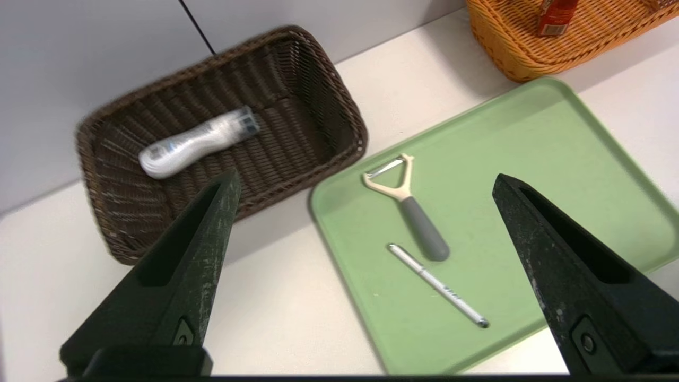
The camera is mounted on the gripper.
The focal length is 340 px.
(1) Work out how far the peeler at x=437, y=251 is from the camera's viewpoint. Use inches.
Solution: Approximately 15.6 inches
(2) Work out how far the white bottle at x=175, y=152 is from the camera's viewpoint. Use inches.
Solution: Approximately 16.9 inches
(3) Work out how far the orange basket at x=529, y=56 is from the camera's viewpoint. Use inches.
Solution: Approximately 16.5 inches
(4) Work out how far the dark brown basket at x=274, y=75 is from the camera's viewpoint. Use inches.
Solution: Approximately 17.9 inches
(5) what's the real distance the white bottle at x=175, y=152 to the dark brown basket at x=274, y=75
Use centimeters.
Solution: Approximately 16.2 centimeters
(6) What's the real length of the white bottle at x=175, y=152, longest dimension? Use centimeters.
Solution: Approximately 15.2 centimeters
